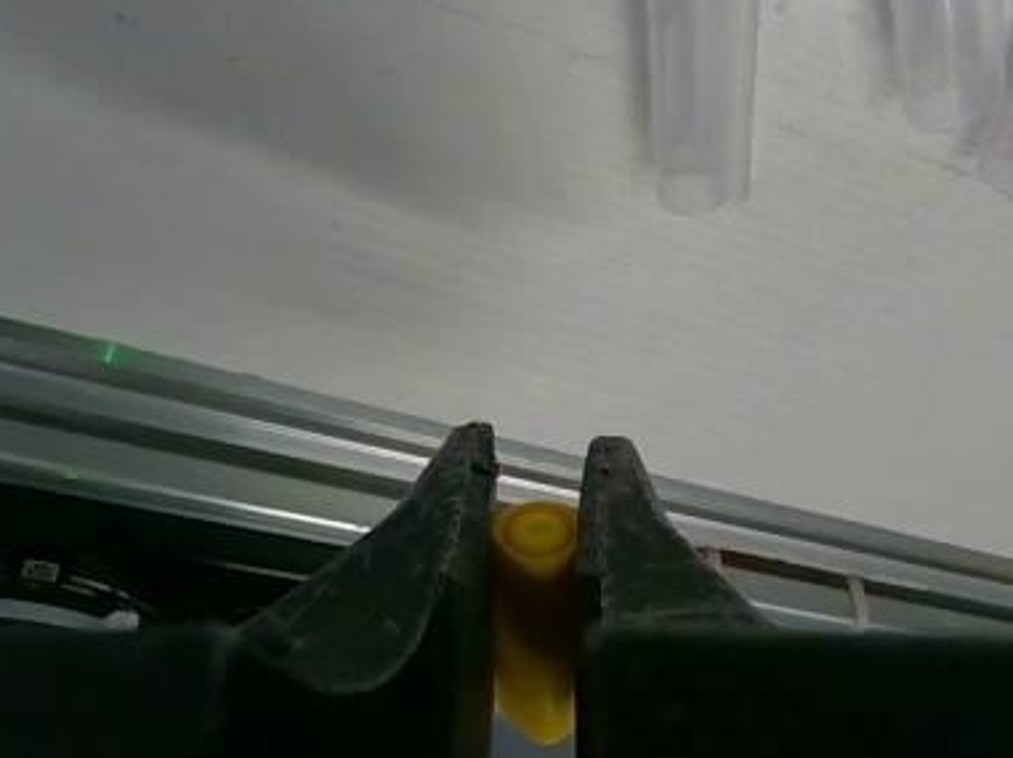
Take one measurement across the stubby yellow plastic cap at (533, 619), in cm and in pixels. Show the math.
Actual span ≈ 3.2 cm
Edges: (533, 501), (533, 740)
Span in the image = 740 − 501 = 239 px
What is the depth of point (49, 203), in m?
0.16
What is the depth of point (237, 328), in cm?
18.6
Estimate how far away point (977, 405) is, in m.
0.21
